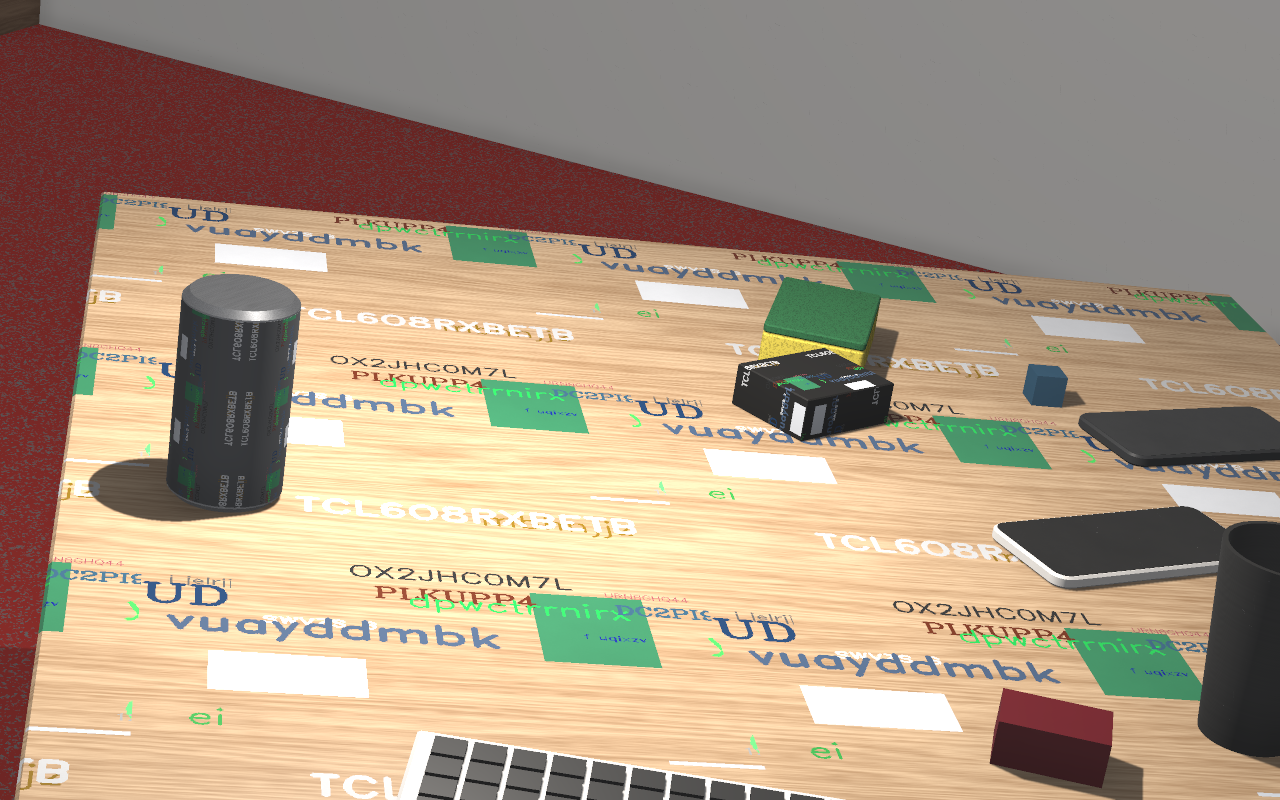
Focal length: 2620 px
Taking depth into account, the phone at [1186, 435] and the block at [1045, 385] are 10 centimeters apart.
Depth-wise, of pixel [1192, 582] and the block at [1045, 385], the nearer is pixel [1192, 582].
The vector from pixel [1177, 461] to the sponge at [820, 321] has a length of 26 centimeters.
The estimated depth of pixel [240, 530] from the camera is 146 centimeters.
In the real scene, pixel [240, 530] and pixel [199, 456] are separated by 5 centimeters, point to point.
